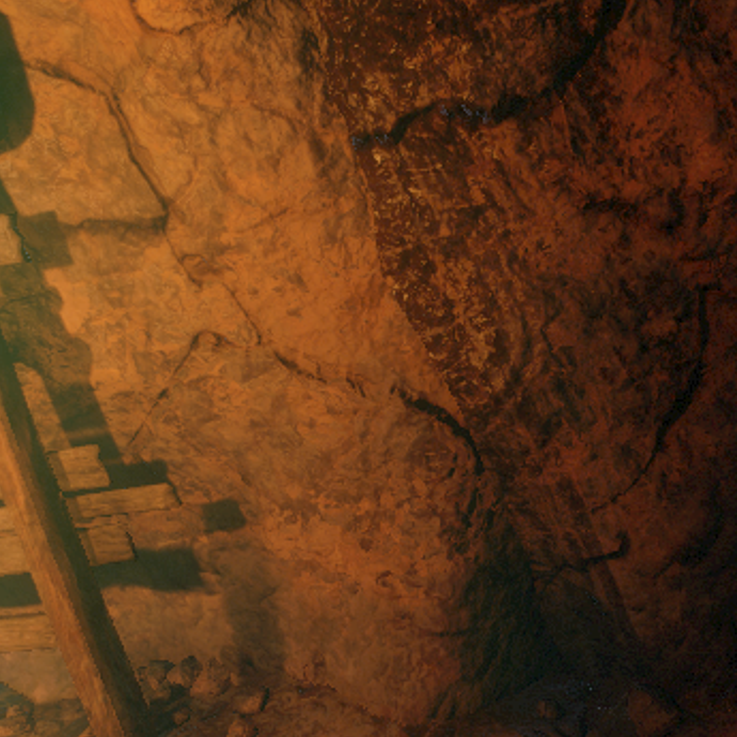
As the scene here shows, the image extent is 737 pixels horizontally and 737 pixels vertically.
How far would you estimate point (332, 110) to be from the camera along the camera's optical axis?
3.66 metres

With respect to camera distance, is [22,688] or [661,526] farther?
[22,688]

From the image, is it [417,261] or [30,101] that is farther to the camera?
[30,101]

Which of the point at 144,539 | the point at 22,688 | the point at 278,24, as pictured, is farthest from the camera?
the point at 22,688

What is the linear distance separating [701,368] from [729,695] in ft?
5.71

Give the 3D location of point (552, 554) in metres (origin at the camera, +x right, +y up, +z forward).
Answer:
(1.14, -1.15, 4.04)

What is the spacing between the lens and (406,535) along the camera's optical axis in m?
4.10

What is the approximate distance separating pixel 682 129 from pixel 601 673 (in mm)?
3218

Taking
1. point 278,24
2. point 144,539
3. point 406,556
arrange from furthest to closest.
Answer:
point 144,539 > point 406,556 > point 278,24

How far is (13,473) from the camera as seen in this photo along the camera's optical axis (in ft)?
13.2

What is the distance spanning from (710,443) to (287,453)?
2.54 m

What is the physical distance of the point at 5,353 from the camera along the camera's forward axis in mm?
4013

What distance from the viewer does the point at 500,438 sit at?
382 centimetres

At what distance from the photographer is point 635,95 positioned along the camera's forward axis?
3188mm

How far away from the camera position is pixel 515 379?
3651 millimetres

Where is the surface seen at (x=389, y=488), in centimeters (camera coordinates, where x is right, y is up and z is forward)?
(15, -72, 413)

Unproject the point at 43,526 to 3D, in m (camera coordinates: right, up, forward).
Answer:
(-1.73, -0.88, 4.11)

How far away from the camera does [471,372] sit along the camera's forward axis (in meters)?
3.74

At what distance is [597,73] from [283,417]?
2.60 m

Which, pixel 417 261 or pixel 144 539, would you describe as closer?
pixel 417 261

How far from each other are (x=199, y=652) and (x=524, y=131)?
14.0ft

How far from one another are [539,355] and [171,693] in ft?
12.0

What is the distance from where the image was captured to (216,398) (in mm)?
4421
